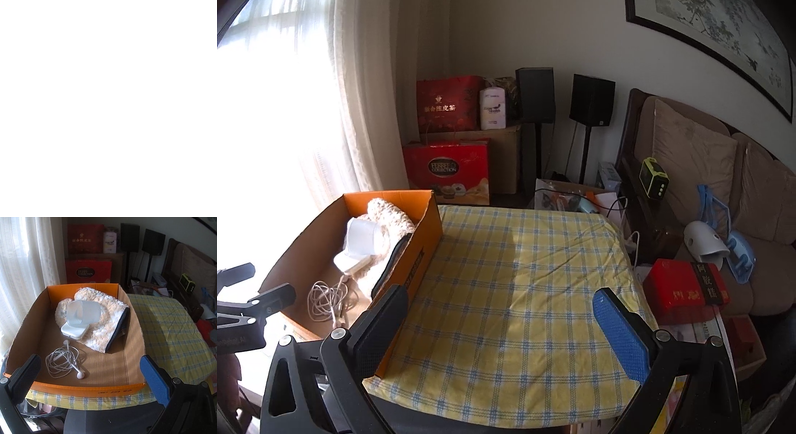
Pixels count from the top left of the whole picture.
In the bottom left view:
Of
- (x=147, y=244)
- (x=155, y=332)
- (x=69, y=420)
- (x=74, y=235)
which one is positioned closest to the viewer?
(x=69, y=420)

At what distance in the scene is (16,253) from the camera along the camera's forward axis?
0.804ft

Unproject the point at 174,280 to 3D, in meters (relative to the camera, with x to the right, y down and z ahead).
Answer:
(0.558, -0.357, 0.810)

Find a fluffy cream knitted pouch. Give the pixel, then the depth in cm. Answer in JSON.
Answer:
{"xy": [106, 321], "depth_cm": 29.3}

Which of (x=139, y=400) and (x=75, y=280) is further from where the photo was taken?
(x=75, y=280)

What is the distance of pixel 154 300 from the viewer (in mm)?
485

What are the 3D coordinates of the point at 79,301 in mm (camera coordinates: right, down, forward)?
(-67, -56, 267)

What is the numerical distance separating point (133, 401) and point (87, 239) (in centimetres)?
79.8

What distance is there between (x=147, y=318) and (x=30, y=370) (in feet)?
1.266

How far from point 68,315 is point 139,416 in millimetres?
312

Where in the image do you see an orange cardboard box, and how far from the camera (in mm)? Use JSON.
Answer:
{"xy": [83, 387], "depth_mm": 144}

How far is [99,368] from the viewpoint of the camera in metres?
0.259

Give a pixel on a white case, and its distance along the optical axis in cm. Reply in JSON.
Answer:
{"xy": [74, 330], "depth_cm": 27.2}

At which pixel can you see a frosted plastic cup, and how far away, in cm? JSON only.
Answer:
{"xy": [82, 313], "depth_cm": 27.2}

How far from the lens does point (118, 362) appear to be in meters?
0.272

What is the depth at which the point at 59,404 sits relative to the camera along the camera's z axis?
0.191 meters

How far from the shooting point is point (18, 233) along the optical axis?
20.2cm

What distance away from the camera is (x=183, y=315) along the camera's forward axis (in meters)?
0.438

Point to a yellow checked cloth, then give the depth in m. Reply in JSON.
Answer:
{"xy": [171, 332], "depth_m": 0.363}

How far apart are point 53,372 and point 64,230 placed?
743 mm

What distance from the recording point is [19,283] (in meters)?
0.327

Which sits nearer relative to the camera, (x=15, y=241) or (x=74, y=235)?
(x=15, y=241)
